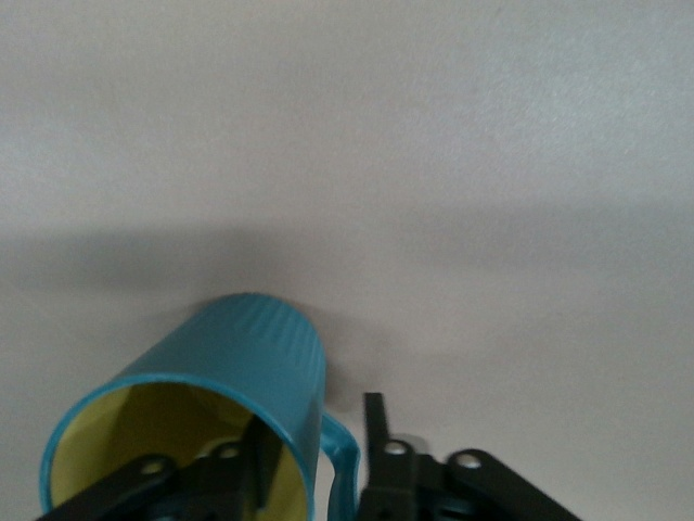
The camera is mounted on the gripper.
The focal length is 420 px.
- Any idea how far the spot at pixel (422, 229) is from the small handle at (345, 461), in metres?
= 0.112
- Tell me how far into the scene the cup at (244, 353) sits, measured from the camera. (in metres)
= 0.147
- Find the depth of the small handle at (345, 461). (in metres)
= 0.188
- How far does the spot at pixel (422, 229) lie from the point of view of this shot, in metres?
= 0.201
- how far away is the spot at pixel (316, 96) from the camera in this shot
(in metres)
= 0.186
